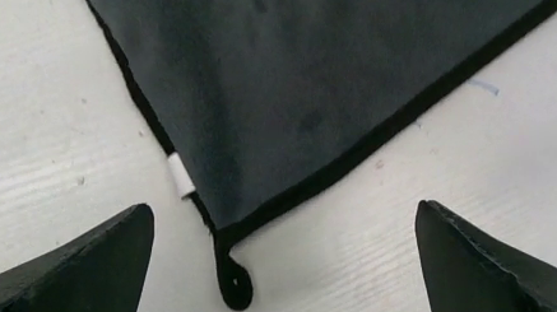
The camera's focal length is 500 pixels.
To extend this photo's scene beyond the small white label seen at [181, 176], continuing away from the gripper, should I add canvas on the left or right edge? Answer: left
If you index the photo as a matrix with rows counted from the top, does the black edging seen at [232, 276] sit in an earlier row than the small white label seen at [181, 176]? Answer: no
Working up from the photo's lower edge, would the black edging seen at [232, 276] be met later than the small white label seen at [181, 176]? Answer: no
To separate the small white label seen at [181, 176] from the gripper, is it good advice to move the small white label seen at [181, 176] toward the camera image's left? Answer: yes
